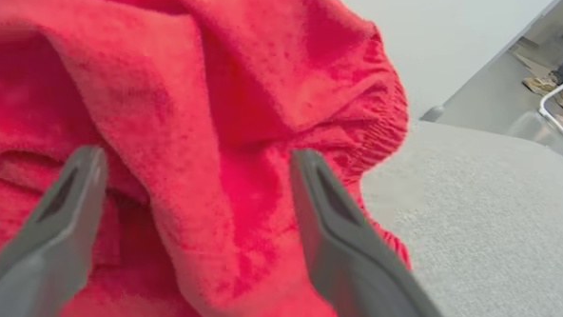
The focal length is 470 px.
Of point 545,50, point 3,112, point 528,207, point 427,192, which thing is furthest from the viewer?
point 545,50

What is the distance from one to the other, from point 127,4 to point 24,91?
4.1 cm

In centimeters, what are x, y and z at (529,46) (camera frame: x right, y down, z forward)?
(170.6, -78.8, 363.9)

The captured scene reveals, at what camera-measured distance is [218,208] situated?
136 millimetres

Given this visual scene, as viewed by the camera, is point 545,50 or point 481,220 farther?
point 545,50

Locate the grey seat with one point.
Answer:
[522, 278]

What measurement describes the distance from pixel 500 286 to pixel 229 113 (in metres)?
0.31

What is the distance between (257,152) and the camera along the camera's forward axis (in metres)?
0.16

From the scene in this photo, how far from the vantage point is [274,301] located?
15.1 cm

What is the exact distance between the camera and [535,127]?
2.61m

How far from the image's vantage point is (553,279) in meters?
0.45

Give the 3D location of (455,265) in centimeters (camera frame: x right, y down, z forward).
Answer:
(12.3, 7.7, 36.6)

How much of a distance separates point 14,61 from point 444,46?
93.0 centimetres

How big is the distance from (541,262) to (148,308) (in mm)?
412

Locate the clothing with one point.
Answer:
[161,95]

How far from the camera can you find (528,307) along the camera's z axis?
38.1 cm

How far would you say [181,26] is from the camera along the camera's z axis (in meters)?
0.13

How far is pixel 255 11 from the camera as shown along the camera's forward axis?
5.91 inches
